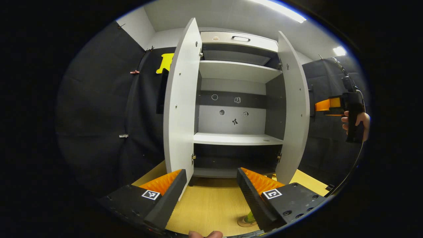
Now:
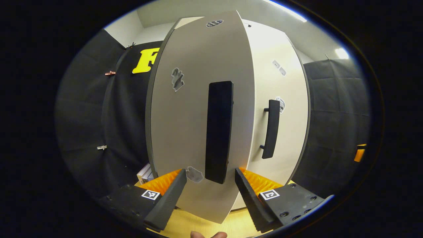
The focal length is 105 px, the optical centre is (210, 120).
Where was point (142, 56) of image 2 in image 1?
[163, 59]
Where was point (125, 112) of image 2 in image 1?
[149, 106]
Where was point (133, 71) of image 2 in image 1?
[157, 72]
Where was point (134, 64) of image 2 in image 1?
[156, 66]
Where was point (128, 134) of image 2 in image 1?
[151, 125]
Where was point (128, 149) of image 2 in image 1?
[149, 139]
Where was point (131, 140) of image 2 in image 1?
[153, 131]
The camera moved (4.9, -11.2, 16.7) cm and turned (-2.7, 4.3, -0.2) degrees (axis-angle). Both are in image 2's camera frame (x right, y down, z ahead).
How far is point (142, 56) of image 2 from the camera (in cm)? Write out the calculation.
Match in image 1: (163, 59)
Lens distortion: too large to triangulate
Estimated depth ≈ 64.6 cm
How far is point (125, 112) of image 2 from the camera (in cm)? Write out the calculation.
Match in image 1: (149, 106)
Lens distortion: too large to triangulate
Estimated depth ≈ 62.4 cm
